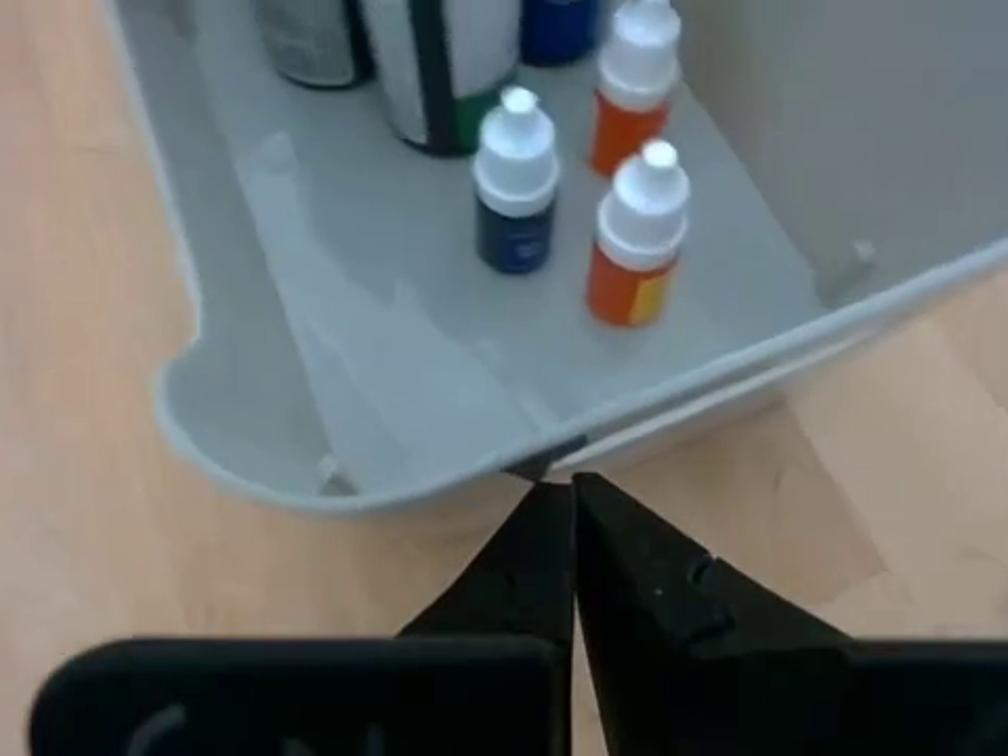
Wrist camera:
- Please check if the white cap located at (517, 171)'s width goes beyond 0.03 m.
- no
